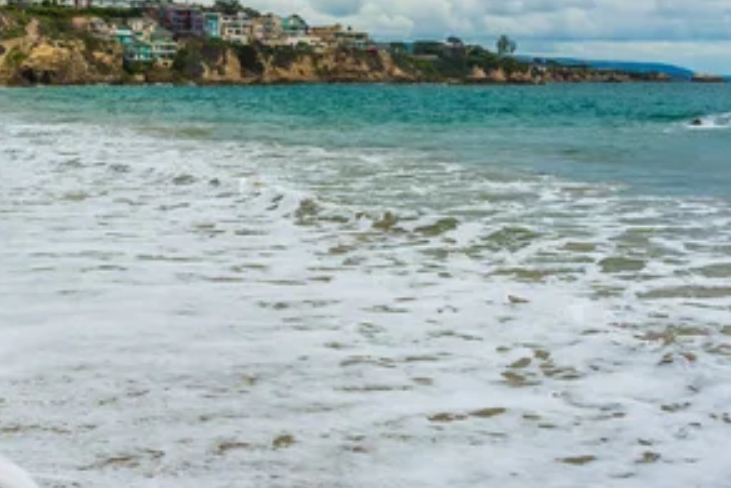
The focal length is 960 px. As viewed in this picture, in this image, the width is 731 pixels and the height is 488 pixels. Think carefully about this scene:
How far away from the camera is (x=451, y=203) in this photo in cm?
1516

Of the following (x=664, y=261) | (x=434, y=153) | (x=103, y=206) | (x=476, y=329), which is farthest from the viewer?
(x=434, y=153)

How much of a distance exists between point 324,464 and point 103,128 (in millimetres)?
33835

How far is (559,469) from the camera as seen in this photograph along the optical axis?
4.74 meters

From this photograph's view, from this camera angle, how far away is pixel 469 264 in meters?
10.1

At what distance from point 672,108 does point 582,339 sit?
67966 mm

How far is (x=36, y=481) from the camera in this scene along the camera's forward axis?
14.1ft

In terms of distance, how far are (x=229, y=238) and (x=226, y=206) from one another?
3200 millimetres

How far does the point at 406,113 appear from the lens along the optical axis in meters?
61.3

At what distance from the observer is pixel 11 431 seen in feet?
16.1

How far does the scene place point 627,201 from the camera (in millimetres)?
15825

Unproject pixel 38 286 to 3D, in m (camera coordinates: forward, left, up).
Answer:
(8.32, 2.87, -0.37)

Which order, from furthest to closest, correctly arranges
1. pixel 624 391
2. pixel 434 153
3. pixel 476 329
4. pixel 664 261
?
pixel 434 153
pixel 664 261
pixel 476 329
pixel 624 391

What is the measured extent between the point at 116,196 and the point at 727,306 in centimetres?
999

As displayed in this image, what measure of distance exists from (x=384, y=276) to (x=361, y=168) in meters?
12.3

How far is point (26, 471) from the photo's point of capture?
440 centimetres

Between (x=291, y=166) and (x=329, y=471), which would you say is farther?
(x=291, y=166)

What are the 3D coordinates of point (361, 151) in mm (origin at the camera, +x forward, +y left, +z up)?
(27314, 125, 2636)

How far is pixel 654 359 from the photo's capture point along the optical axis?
21.9 feet

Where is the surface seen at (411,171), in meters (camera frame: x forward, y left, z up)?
(21.00, -0.99, 1.58)

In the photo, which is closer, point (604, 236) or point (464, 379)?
point (464, 379)

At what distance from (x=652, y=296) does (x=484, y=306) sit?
1.60 m
